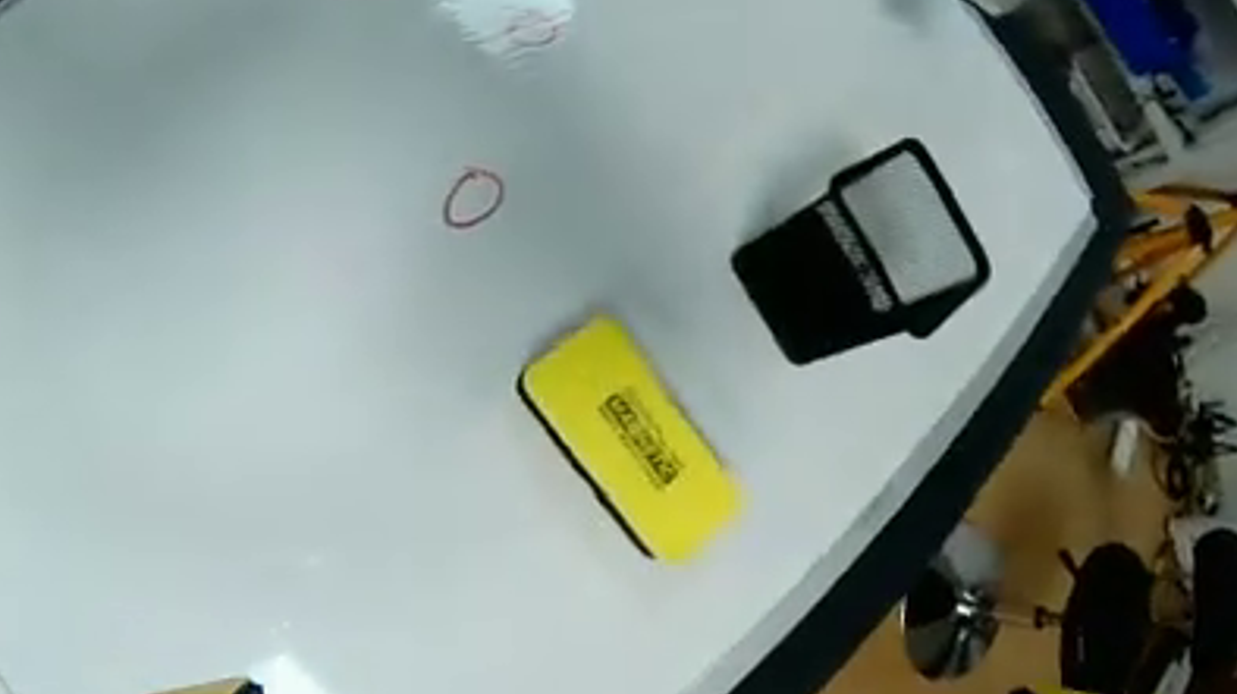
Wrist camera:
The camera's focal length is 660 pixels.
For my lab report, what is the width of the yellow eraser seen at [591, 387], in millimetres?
53 mm or so.
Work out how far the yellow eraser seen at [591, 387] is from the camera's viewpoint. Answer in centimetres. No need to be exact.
That's 28 cm.
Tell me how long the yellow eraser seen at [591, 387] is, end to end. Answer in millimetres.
Roughly 107 mm at its longest.
